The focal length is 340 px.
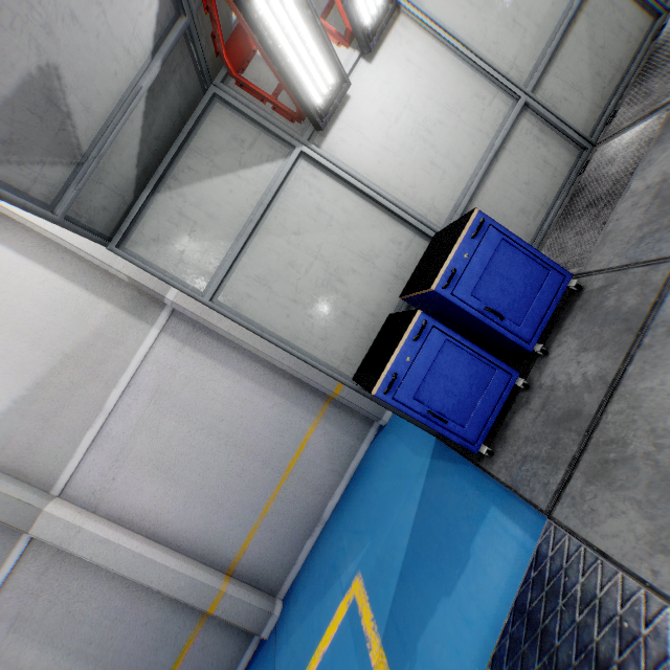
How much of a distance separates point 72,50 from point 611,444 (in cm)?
411

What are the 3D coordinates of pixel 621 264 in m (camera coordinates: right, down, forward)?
(2.34, -0.58, 2.74)

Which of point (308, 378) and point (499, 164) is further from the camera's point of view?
point (308, 378)

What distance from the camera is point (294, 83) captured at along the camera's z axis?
311 cm

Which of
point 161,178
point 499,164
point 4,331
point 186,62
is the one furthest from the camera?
point 4,331

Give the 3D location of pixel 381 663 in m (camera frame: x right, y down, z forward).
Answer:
(0.42, 2.99, 3.05)

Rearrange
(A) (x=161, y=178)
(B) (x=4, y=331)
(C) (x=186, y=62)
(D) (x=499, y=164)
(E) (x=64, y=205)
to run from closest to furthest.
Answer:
(E) (x=64, y=205) → (C) (x=186, y=62) → (A) (x=161, y=178) → (D) (x=499, y=164) → (B) (x=4, y=331)

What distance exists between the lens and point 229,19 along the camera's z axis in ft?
10.6

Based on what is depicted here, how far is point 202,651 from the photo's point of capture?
5.55 metres

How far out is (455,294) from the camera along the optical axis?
111 inches

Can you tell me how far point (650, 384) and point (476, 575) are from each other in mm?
1894

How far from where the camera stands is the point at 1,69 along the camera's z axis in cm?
178

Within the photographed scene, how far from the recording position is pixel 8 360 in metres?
5.09

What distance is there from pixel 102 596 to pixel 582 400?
7218 millimetres

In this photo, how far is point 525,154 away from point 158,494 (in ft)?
23.4

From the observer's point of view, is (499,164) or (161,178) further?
(499,164)

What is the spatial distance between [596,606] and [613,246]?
2.70 meters

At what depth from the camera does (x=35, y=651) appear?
5195mm

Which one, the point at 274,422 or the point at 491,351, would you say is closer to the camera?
the point at 491,351

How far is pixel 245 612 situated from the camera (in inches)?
213

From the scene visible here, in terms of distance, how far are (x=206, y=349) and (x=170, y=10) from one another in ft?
13.4

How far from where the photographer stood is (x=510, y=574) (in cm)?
242

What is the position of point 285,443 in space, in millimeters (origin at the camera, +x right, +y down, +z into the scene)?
(-847, 1845, 5703)
